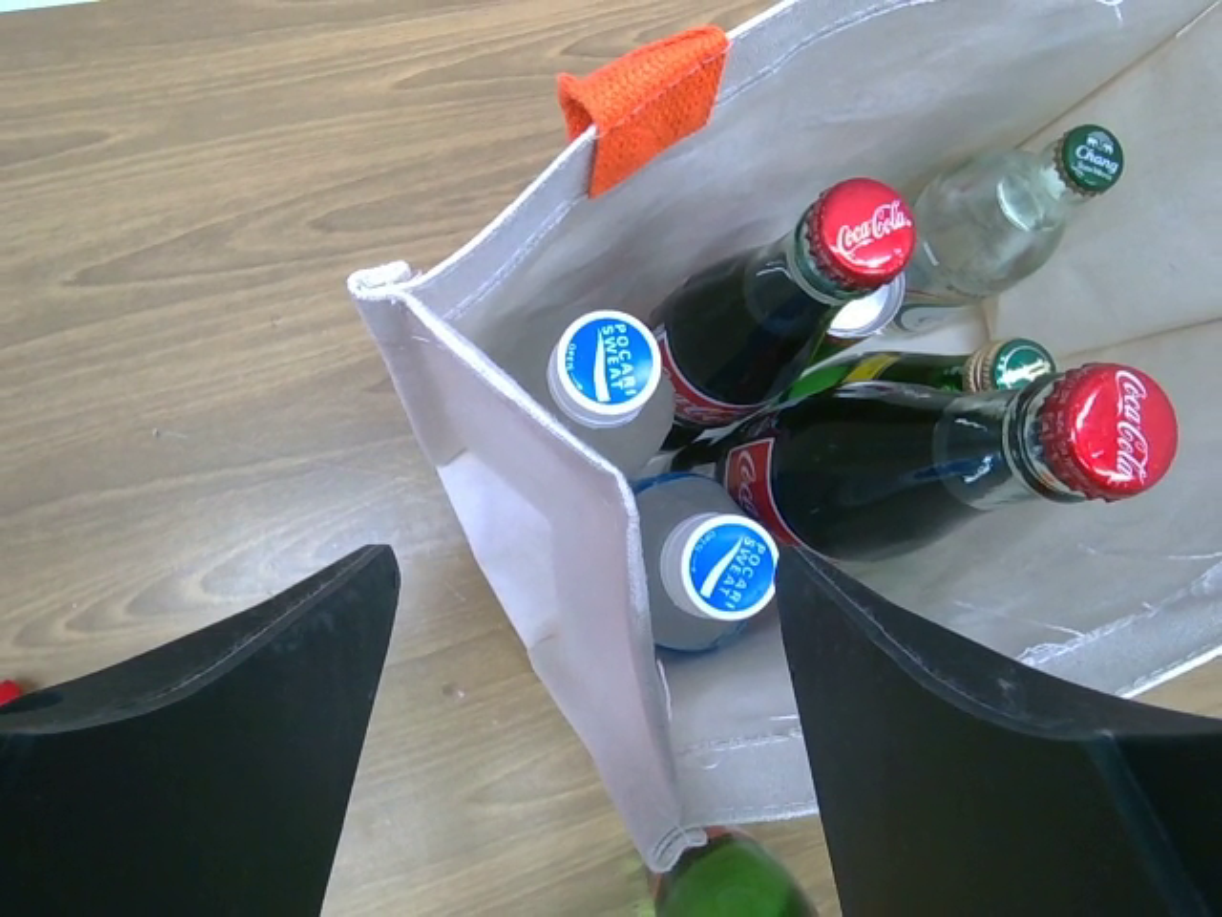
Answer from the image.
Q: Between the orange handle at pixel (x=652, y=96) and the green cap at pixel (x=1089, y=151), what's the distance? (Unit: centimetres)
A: 21.9 cm
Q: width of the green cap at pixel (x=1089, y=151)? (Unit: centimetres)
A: 2.7 cm
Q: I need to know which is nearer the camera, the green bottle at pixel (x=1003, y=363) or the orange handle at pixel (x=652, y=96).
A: the orange handle
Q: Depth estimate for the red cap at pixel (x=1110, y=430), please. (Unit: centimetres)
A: 14.5 cm
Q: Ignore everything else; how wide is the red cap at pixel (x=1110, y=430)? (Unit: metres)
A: 0.026 m
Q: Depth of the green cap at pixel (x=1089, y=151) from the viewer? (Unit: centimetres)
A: 28.7 cm
